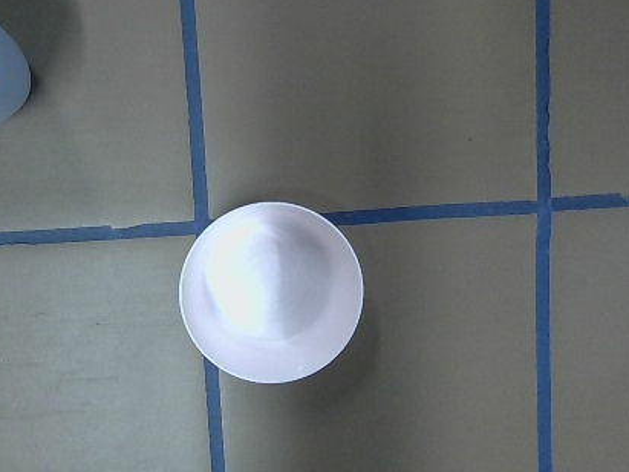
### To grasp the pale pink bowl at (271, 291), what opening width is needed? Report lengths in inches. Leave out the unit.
4.7

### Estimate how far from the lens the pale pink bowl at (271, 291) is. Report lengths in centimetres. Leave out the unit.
49.8

